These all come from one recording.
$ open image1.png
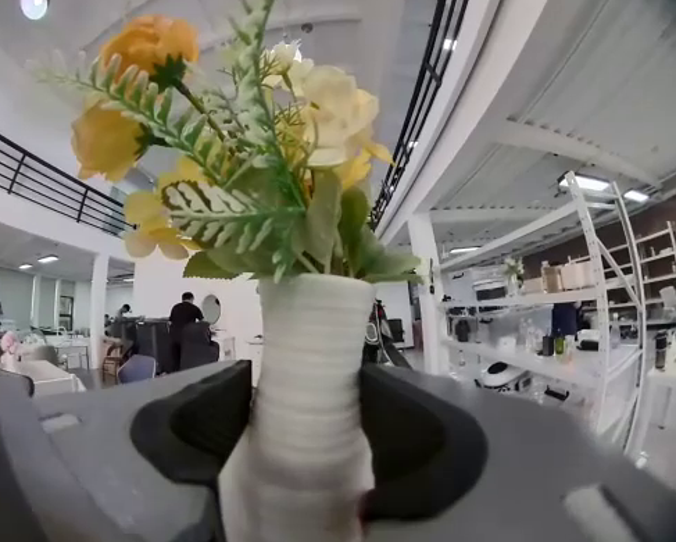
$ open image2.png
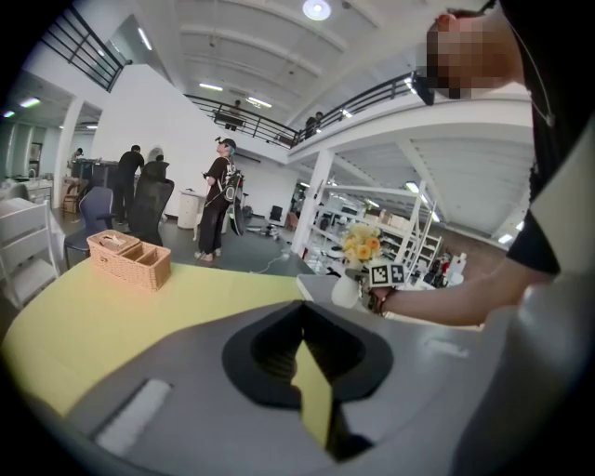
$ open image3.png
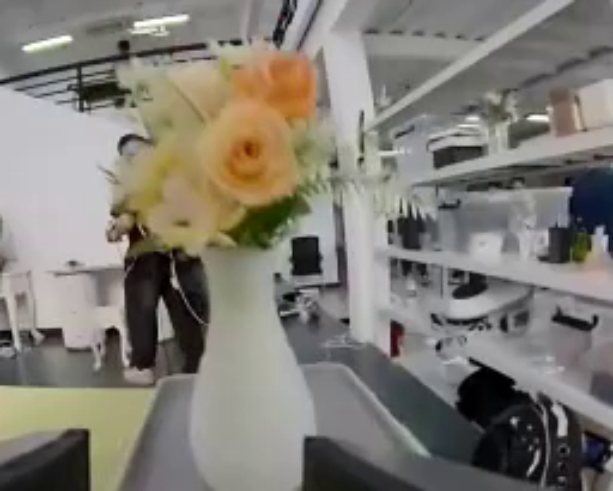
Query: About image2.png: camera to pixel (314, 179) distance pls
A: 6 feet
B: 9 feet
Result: B
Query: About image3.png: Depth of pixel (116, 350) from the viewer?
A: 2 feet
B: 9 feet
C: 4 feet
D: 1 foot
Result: B
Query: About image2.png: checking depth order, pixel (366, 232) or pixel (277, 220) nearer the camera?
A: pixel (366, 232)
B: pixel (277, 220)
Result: A
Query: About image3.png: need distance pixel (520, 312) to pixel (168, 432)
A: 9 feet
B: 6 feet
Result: B
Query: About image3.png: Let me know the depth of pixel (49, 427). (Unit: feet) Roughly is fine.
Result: 1 foot
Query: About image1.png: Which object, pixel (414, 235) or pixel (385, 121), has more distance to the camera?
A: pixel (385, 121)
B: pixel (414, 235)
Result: A
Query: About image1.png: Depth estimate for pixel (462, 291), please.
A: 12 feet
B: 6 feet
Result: B
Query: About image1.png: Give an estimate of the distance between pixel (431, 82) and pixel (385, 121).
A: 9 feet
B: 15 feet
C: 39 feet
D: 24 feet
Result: A
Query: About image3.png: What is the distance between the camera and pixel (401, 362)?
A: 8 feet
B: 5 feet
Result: A
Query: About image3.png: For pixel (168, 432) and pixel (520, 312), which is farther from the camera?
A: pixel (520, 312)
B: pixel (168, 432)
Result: A
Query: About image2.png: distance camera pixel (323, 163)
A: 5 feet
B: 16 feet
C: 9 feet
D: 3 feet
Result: C
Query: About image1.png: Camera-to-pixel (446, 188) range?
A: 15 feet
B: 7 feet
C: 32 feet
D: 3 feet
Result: B
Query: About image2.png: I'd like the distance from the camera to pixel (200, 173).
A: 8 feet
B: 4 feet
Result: A
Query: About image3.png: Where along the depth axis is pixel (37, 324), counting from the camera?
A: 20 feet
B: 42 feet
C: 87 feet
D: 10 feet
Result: D
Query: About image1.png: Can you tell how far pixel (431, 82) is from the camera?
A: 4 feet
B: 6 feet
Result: B
